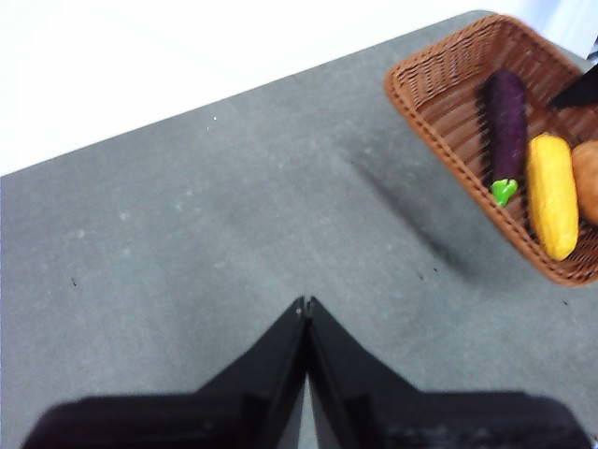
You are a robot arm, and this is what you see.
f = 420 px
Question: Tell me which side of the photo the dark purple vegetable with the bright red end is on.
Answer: The dark purple vegetable is on the right side, but its end is bright green, not red.

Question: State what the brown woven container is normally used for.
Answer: Holding or carrying things

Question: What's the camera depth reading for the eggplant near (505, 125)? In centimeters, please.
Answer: 51 centimeters.

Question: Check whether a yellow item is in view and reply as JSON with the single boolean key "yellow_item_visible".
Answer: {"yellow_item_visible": true}

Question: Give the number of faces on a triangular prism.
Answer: Five faces

